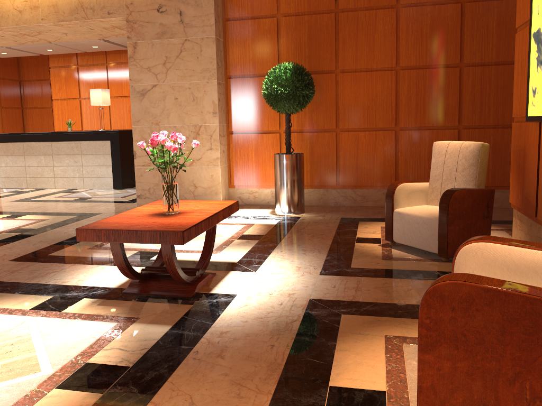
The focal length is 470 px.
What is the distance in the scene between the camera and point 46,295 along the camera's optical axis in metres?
3.30

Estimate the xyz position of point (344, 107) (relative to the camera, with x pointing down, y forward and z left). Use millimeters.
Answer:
(-1064, 6455, -1016)

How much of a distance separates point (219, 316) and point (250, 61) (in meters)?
4.59

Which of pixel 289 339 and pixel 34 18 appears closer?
pixel 289 339

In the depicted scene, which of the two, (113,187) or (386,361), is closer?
(386,361)

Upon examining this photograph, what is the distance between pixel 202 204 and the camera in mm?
3738

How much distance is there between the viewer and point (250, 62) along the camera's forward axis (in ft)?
21.9

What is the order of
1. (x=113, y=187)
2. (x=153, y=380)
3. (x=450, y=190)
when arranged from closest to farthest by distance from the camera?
(x=153, y=380) → (x=450, y=190) → (x=113, y=187)

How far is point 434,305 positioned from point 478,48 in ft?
17.3

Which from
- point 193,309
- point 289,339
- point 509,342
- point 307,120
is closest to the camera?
point 509,342

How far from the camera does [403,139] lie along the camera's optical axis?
6.34m

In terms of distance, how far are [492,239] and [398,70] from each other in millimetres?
4542

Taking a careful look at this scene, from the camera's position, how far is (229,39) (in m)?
6.69

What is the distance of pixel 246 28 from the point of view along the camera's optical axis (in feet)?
21.7

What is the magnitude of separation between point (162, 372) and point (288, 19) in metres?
5.37

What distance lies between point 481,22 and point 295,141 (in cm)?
283

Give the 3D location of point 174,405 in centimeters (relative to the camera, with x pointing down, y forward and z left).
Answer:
(92, 195, 40)

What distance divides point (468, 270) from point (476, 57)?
467 cm

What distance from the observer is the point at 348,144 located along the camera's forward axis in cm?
651

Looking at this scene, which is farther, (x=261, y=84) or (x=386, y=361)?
(x=261, y=84)

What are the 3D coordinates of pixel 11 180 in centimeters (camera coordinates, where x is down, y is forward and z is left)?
(-8, 970, 536)

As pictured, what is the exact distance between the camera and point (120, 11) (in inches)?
262

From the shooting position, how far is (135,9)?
6.60 m
